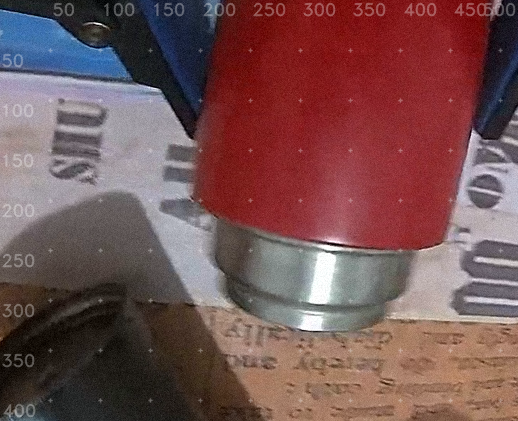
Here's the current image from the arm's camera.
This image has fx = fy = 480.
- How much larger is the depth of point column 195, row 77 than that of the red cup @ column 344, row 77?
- 2.1 cm
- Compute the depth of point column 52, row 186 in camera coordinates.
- 13.1 cm
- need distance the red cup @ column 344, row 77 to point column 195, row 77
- 3.7 cm
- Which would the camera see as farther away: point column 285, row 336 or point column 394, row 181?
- Point column 285, row 336
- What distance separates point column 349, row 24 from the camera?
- 8.1 cm
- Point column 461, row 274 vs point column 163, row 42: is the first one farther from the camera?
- Yes
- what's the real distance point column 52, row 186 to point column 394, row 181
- 9.7 cm
